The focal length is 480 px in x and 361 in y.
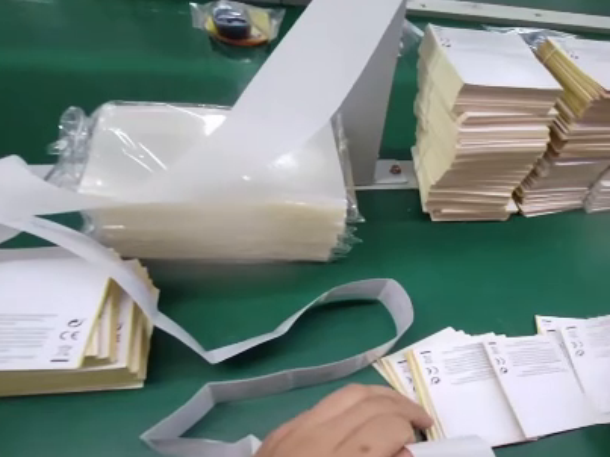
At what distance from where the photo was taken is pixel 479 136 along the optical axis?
1.070 ft

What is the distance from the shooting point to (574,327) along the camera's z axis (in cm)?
30.4

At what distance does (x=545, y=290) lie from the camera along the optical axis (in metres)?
0.35

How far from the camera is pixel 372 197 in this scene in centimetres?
44.7

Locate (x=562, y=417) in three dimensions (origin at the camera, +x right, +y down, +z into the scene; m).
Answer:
(0.162, 0.159, 0.254)

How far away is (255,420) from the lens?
0.905 feet

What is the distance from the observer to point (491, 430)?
0.807 feet

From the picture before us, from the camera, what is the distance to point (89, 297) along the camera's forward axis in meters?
0.29

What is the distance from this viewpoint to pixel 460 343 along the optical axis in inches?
11.77

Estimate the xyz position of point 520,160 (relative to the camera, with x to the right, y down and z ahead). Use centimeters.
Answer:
(16.1, -7.1, 35.3)

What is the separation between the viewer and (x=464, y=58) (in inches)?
12.74
